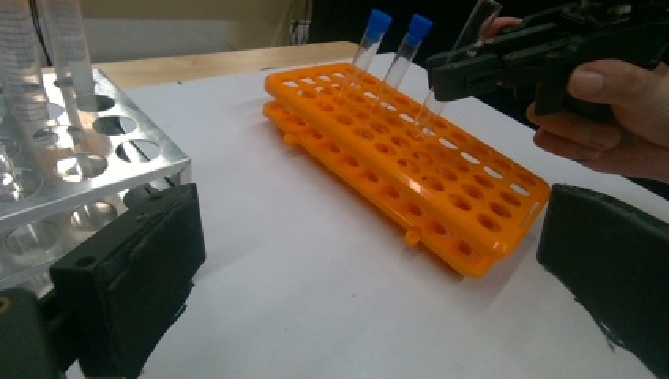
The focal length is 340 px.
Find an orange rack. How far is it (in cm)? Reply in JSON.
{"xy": [466, 201], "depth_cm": 24.1}
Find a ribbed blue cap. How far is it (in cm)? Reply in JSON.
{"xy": [379, 19], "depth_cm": 25.7}
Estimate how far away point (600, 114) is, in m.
0.231
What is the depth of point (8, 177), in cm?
13.0
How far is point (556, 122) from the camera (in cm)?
23.7
